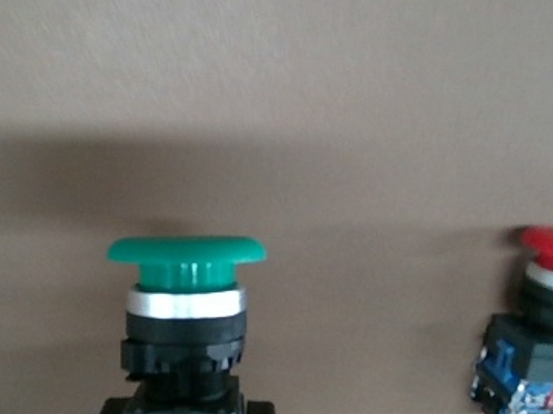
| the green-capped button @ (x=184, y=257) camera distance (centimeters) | 13.9 |
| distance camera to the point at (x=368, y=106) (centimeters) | 22.3 |
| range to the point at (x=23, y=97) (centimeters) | 19.8 |
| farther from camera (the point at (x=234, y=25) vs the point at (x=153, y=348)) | point at (x=234, y=25) |
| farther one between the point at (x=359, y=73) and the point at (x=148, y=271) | point at (x=359, y=73) |
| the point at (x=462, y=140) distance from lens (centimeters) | 23.3 |
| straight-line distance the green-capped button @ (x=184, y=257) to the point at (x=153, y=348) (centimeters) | 2.2 |
